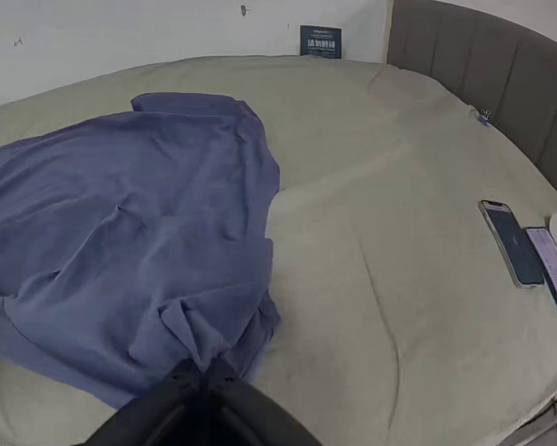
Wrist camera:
[request] Depth to pixel 403,444, please. (in inches)
[reply] 6.0 inches.
[request] Depth to pixel 423,415, please. (in inches)
[reply] 6.6 inches.
[request] Depth to pixel 53,192, please. (in inches)
[reply] 10.6 inches.
